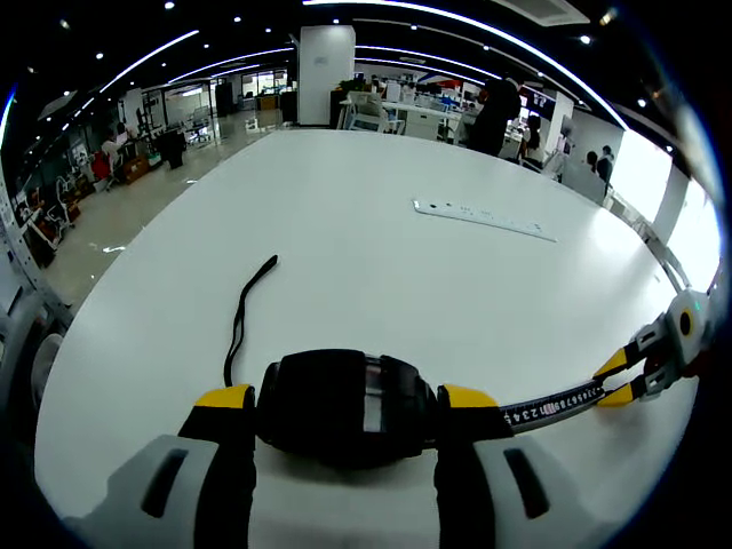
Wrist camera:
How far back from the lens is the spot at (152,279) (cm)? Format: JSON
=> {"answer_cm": 21.0}
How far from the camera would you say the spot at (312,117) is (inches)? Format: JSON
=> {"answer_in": 161.9}
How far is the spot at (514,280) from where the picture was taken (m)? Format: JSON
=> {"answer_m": 0.245}
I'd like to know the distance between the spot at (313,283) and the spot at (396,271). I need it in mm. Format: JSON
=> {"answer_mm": 83}
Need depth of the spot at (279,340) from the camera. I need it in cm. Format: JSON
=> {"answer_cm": 18.0}
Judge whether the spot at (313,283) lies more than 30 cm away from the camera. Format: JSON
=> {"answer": false}
